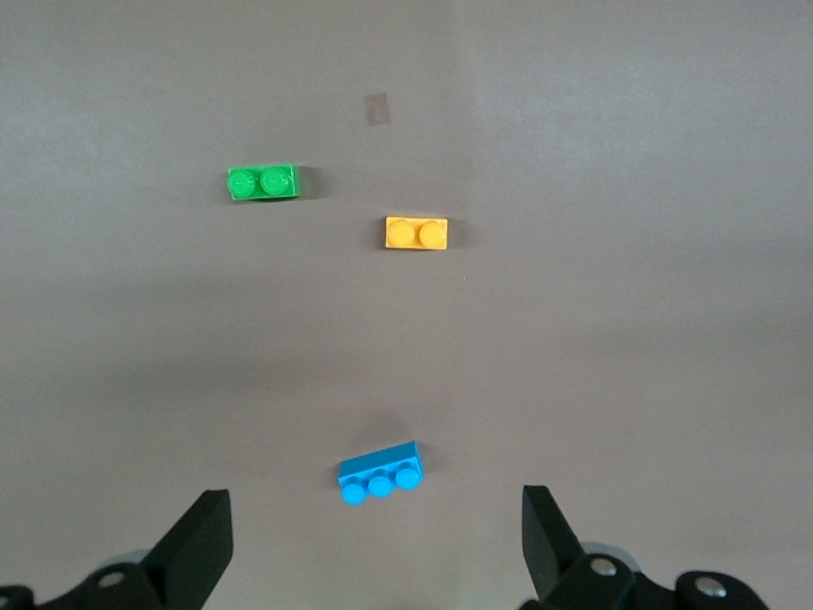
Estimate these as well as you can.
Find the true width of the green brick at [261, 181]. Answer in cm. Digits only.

3.0

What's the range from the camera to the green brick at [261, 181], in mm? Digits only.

474

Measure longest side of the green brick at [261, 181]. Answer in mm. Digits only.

67

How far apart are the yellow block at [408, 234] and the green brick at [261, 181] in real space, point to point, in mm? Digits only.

151

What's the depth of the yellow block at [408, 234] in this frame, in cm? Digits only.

49.2

